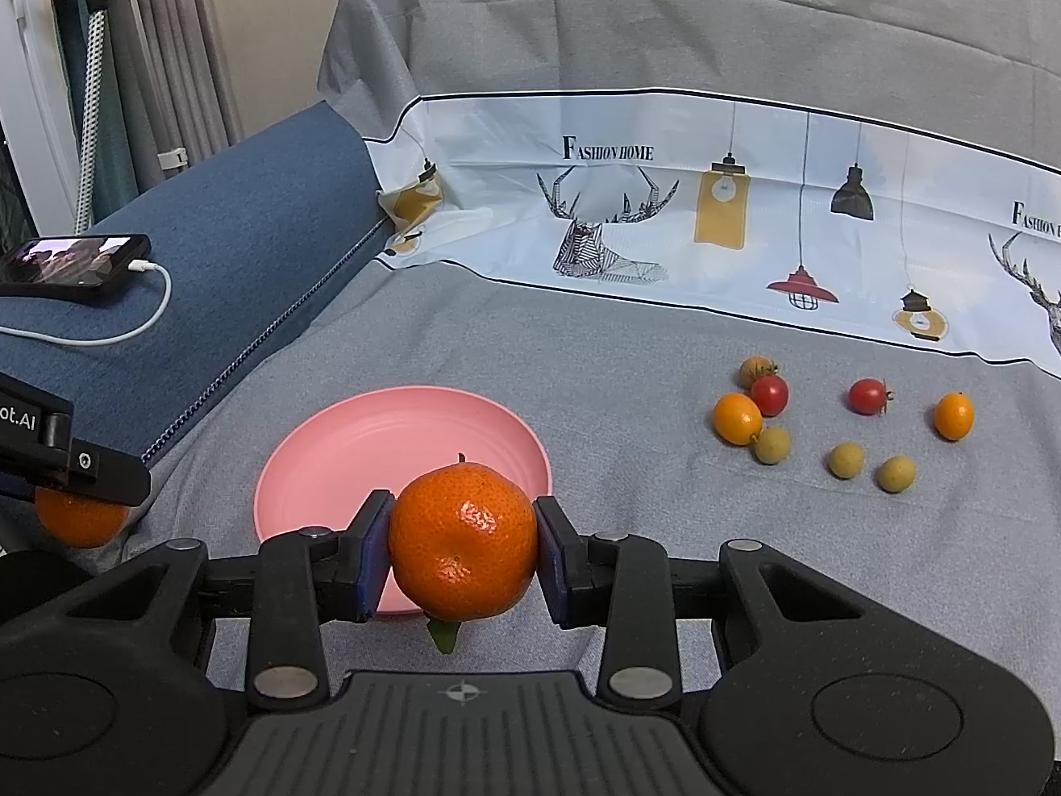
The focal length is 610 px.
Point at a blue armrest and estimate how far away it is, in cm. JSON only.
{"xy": [262, 231], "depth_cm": 51.8}
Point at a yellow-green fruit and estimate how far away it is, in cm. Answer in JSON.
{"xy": [898, 472], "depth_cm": 34.5}
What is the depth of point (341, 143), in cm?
65.5
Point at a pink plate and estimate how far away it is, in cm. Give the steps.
Location: (383, 439)
Endpoints: (260, 475), (533, 432)
Apparent size = sqrt((533 - 260)^2 + (475 - 432)^2) = 276 px
Physical size ≈ 19.1 cm
Depth = focal length * physical size / apparent size = 610 * 19.1 / 276 = 42.2 cm
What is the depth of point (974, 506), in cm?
31.7
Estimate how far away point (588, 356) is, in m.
0.516
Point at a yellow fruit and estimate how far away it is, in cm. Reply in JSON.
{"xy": [737, 421], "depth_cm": 40.5}
